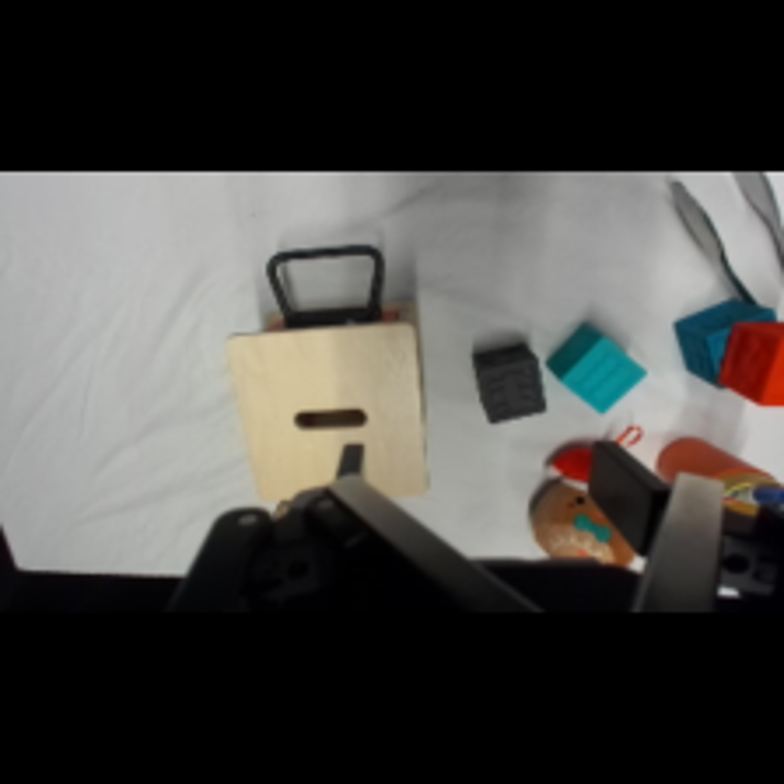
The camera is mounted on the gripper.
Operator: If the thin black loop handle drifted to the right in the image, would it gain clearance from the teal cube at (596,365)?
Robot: no
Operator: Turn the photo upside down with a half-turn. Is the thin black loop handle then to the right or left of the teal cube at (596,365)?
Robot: right
